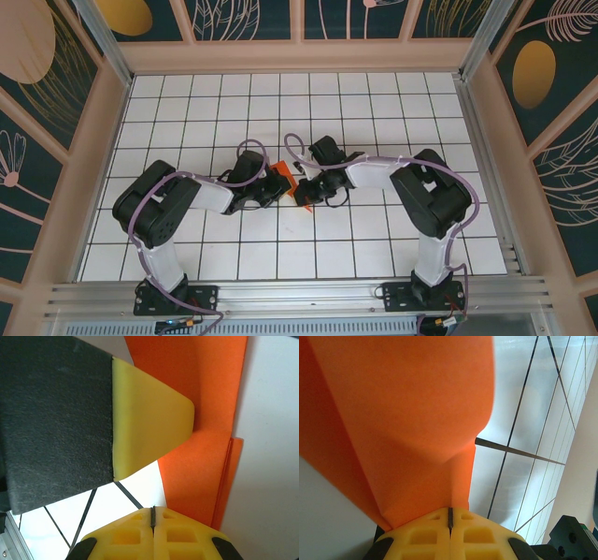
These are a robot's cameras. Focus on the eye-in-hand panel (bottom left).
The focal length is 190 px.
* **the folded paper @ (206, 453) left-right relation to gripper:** right
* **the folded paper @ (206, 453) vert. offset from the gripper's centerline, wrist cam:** 36 mm up
